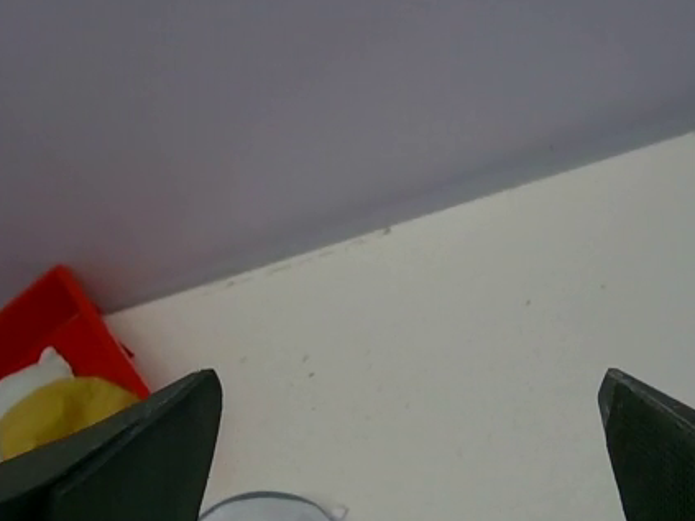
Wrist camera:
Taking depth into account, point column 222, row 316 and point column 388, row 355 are 0.27 metres apart.
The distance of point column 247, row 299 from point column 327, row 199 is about 0.17 metres.
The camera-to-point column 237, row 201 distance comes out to 0.88 metres.
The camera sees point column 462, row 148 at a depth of 0.79 metres.
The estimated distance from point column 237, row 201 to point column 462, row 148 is 0.30 metres.
